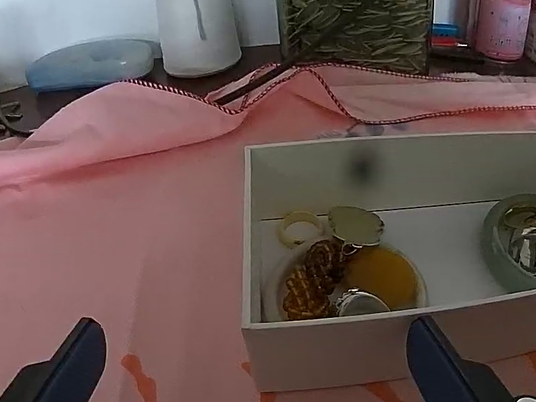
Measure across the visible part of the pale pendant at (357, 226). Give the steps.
Real size ≈ 2.6 cm
Endpoints: (328, 220), (383, 232)
Size in the image = √((383 − 328)² + (232 − 220)²) = 56 px
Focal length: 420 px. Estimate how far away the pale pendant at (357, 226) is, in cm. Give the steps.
Distance from the camera = focal length × real size / size in the image = 420 × 2.6 / 56 = 19.5 cm
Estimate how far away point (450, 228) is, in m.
0.195
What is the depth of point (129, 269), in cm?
19.8
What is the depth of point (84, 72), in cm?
38.0
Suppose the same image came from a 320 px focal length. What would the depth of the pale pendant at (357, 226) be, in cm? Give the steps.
Distance from the camera = focal length × real size / size in the image = 320 × 2.6 / 56 = 14.9 cm
